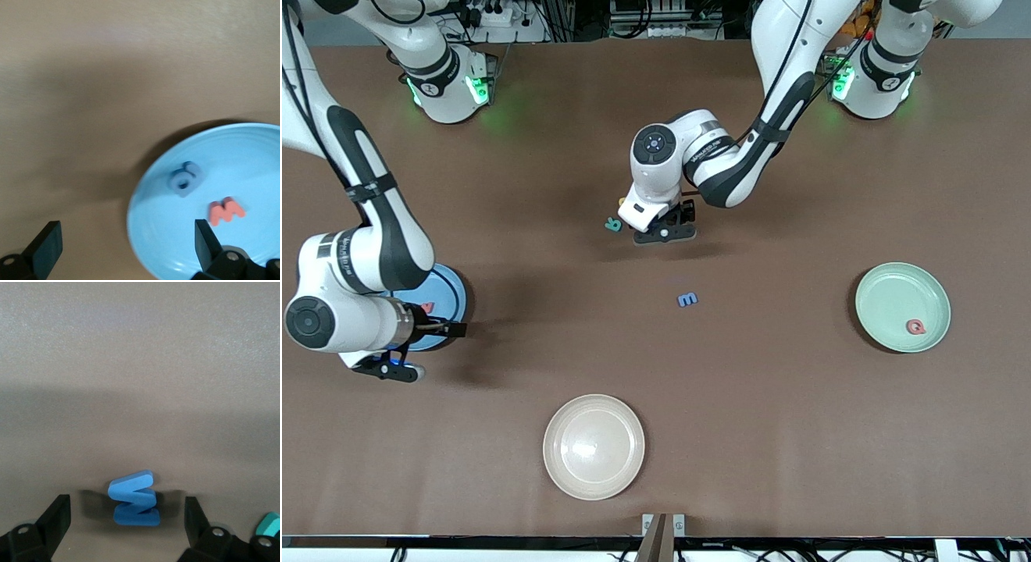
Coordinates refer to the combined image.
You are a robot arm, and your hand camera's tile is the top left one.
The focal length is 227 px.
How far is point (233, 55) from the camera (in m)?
0.179
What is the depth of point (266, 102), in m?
0.192
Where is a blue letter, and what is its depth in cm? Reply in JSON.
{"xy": [184, 178], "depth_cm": 21.0}
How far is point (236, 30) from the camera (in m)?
0.173
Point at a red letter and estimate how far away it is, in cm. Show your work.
Location: (225, 210)
Opposite edges: (208, 216), (239, 205)
Size in the image = sqrt((239 - 208)^2 + (216 - 205)^2) = 33 px
True size ≈ 3.2 cm
Depth = focal length * true size / size in the image = 227 * 3.2 / 33 = 22.0 cm
